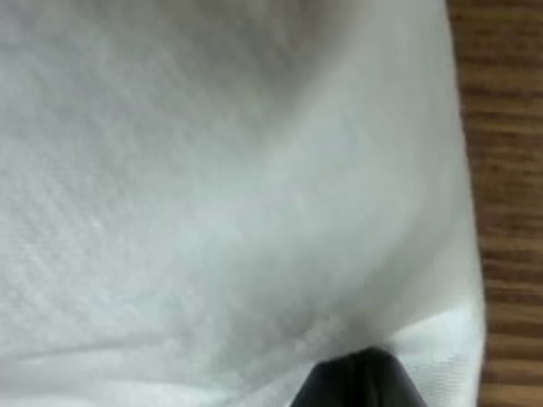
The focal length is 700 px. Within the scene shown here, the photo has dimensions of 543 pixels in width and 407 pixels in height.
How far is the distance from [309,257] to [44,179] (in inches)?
1.45

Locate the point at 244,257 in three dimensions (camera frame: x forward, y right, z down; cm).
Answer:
(9.4, -0.3, 0.7)

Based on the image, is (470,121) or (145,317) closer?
(470,121)

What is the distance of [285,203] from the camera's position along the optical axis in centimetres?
8.9

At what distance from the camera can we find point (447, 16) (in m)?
0.07

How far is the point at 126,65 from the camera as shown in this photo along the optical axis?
8.6 cm

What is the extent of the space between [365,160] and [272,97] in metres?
0.01

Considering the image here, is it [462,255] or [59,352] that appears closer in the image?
[462,255]

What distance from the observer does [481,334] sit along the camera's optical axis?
0.09 meters

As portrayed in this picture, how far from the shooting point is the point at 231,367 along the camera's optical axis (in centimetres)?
10.2

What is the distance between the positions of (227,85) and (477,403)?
0.06 m

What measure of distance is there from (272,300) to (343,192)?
0.062 feet

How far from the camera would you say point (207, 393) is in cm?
10.5

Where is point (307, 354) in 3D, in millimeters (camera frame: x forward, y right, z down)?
(98, 5, 20)

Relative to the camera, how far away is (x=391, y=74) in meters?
0.08

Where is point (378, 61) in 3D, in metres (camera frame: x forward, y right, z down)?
(0.078, 0.012, -0.016)

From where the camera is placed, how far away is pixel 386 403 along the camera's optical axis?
0.08 meters

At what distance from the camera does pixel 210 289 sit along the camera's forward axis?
0.10 metres

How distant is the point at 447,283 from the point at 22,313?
0.06 metres

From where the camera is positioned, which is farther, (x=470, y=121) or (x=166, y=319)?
(x=166, y=319)

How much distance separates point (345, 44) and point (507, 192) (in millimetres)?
27
